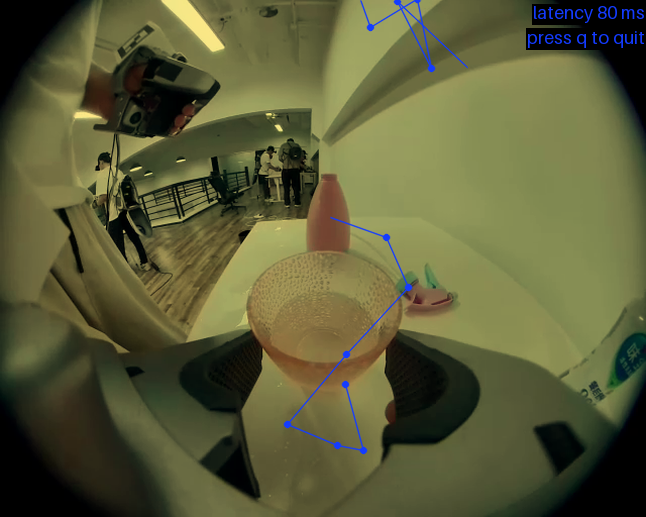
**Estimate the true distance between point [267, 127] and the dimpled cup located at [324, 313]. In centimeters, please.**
636.4

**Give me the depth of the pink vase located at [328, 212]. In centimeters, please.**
23.8

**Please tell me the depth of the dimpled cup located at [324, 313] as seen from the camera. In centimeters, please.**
9.9

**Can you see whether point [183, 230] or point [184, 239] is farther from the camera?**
point [183, 230]

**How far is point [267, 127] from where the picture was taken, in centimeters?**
422.2

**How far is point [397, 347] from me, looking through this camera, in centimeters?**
6.4

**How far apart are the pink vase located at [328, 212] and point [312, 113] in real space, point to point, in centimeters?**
342.5

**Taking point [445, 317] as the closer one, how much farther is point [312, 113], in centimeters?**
217.1

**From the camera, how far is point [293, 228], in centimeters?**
42.5

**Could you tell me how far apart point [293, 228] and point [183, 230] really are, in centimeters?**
379.2

